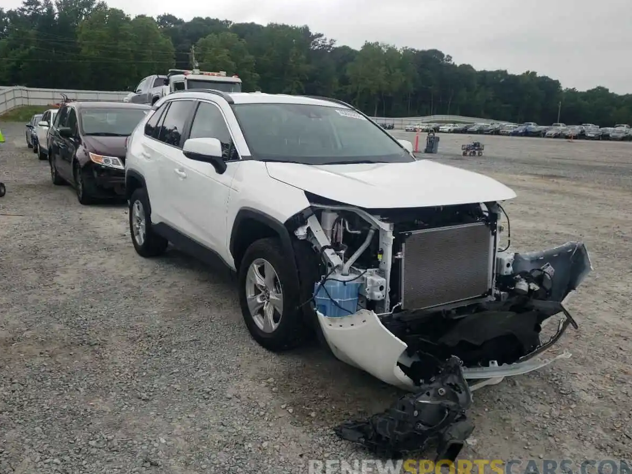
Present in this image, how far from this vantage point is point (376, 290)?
3437 millimetres

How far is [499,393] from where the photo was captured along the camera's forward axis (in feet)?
12.8

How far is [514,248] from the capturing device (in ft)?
25.3

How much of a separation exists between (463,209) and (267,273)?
1461 mm

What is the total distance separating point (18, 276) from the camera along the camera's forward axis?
20.2 feet

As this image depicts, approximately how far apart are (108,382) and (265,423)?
1.21 metres

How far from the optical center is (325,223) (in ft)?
12.3

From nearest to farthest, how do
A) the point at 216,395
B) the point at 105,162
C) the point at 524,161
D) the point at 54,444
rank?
the point at 54,444 → the point at 216,395 → the point at 105,162 → the point at 524,161

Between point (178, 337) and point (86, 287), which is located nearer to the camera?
point (178, 337)

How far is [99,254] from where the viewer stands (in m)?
7.07

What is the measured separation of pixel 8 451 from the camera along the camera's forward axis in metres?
3.16

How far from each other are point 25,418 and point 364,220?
7.85 ft

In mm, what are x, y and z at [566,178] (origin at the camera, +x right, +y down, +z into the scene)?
(7406, -1724, 17119)

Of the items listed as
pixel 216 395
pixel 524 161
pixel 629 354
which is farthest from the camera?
pixel 524 161

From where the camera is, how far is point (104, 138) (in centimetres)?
1037

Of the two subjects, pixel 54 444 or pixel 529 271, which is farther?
pixel 529 271

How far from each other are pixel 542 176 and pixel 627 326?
13.6 meters

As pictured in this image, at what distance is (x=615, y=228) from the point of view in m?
9.34

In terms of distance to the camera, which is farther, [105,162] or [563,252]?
[105,162]

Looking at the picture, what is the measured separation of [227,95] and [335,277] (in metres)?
2.62

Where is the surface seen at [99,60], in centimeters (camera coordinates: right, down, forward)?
(-2893, -2357, 7764)

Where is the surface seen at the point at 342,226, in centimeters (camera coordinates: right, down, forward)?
(17, -7, 372)

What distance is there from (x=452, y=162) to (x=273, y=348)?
62.8 ft
